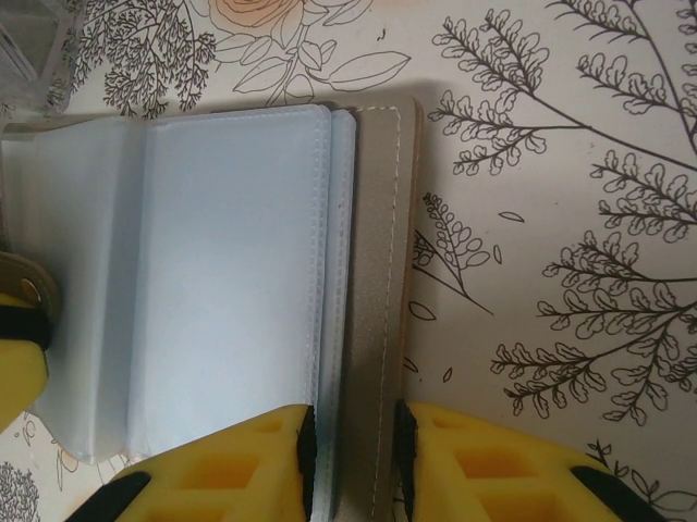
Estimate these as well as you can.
Q1. What distance is the surface at 284,215 from the camera at?
A1. 99 millimetres.

Q2. What distance is the tan stitched cover at pixel 381,273 from the camera at?
A2. 91 millimetres.

Q3. What distance is the surface at 10,343 from the camera at?
A3. 115 millimetres.

